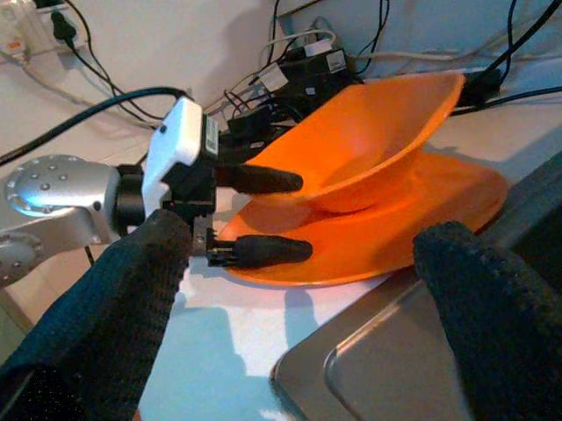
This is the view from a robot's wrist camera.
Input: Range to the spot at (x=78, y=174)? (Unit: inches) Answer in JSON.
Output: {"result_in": 9}
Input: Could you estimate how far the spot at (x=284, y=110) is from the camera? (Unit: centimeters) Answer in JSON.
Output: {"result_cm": 61}
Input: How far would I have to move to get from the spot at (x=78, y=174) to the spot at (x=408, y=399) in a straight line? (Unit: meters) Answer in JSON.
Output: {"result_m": 0.23}
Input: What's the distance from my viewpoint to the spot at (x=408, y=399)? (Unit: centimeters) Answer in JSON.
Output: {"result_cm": 15}
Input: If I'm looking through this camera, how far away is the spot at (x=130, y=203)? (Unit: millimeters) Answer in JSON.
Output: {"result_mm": 238}
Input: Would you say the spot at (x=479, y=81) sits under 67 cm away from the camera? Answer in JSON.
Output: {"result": true}
